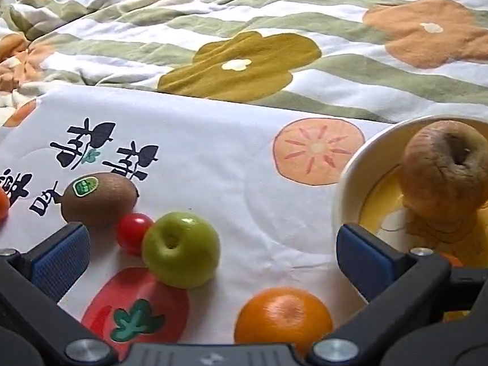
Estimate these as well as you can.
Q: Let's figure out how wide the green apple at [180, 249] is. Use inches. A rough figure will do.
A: 2 inches
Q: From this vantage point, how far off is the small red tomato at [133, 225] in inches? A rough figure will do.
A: 12 inches
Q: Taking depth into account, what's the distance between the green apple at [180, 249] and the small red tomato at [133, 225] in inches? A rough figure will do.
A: 2 inches
